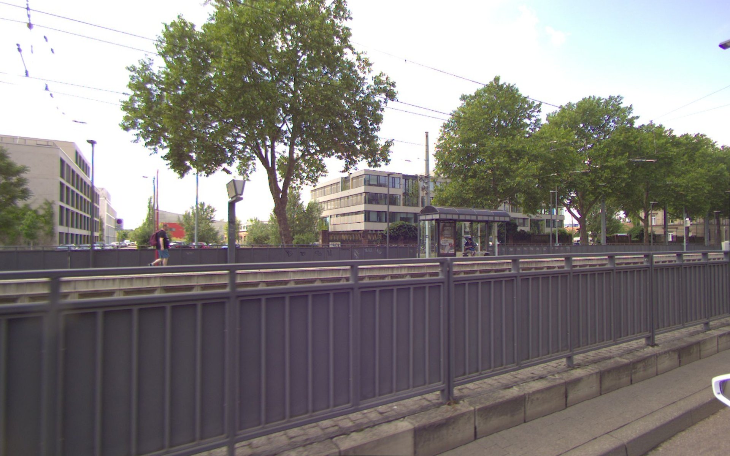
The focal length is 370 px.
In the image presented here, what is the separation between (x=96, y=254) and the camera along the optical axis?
13.8 metres

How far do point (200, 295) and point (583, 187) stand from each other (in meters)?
43.2

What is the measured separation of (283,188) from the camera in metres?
26.8

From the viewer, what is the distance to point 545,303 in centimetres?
314

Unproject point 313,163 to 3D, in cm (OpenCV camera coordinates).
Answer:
(-493, -586, 3419)

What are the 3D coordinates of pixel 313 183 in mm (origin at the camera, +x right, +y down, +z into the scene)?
(-4799, -4003, 32819)

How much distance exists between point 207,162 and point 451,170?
23297 millimetres

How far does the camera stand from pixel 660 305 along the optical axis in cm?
418

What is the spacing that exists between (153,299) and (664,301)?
436 inches

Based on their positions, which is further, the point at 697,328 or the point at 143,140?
the point at 143,140

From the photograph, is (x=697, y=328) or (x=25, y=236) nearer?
(x=697, y=328)

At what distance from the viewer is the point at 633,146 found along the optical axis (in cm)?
3979

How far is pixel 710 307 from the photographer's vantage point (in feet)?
16.0

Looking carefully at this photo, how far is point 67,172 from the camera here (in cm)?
6041

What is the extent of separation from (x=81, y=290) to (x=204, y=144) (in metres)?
12.8

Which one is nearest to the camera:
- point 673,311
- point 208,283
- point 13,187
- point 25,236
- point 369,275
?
point 673,311

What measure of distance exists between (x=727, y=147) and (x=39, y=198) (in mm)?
99619

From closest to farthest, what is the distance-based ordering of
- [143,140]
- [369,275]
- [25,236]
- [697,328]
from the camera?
1. [697,328]
2. [369,275]
3. [143,140]
4. [25,236]

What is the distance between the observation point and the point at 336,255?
61.4ft

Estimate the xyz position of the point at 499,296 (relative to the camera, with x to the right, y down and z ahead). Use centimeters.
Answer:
(99, 47, 281)

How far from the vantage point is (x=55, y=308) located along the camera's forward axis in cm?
915

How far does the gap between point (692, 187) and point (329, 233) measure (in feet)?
150

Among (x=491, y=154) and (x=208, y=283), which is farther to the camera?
(x=491, y=154)
